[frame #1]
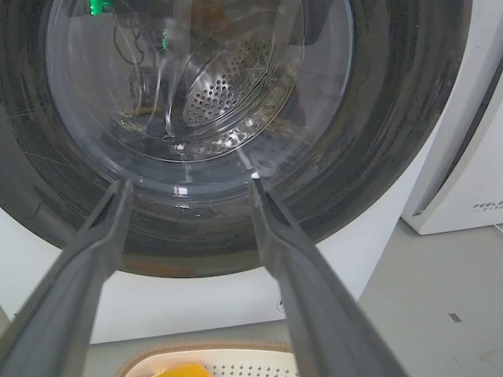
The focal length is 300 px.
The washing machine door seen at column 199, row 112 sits 341 mm from the camera.
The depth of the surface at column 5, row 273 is 346 mm.
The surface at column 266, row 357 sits 418 mm from the camera.
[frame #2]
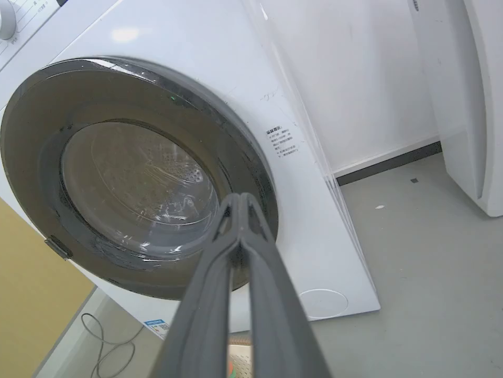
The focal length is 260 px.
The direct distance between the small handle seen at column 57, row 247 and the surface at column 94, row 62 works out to 396 mm.
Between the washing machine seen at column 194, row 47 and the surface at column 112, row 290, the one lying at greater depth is the surface at column 112, row 290.
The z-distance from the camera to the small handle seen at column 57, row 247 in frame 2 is 497 mm.
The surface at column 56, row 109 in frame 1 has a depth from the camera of 267 mm.
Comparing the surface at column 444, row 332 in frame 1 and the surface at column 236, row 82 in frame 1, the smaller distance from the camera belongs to the surface at column 236, row 82 in frame 1.
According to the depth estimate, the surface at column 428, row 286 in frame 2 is 577 mm from the camera.
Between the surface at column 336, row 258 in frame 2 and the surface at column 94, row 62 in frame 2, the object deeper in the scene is the surface at column 336, row 258 in frame 2.
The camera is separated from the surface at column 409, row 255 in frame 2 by 652 mm.
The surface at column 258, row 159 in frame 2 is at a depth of 335 mm.
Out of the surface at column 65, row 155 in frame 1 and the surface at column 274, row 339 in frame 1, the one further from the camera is the surface at column 274, row 339 in frame 1.
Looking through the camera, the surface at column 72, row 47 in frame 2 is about 321 mm away.
